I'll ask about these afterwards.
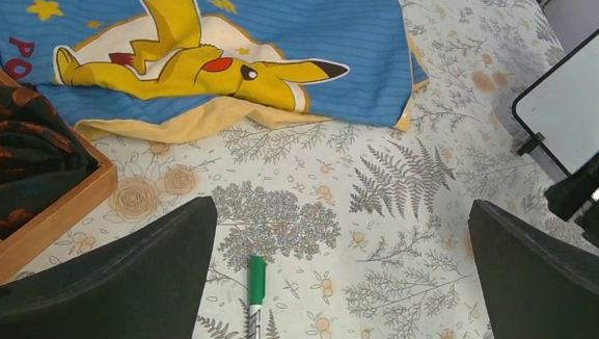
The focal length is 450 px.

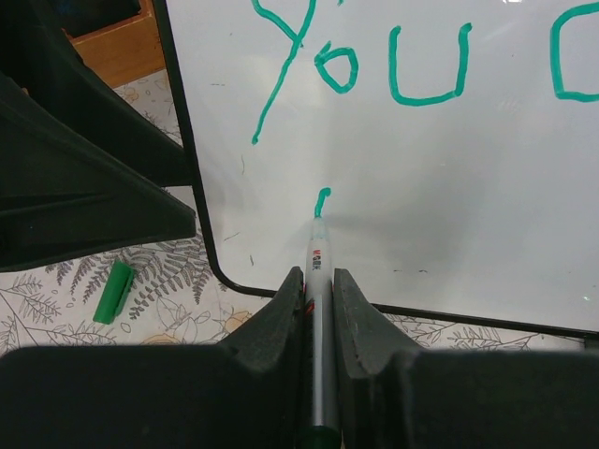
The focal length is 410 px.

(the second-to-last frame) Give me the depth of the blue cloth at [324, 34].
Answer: That's 21.0 inches.
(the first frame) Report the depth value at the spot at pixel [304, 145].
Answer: 19.0 inches from the camera.
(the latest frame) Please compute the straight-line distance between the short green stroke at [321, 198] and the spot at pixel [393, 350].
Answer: About 5.1 inches.
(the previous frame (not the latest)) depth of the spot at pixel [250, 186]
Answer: I'd say 17.4 inches.
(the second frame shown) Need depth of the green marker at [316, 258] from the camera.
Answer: Around 6.4 inches.
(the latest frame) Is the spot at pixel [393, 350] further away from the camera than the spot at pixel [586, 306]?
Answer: No.
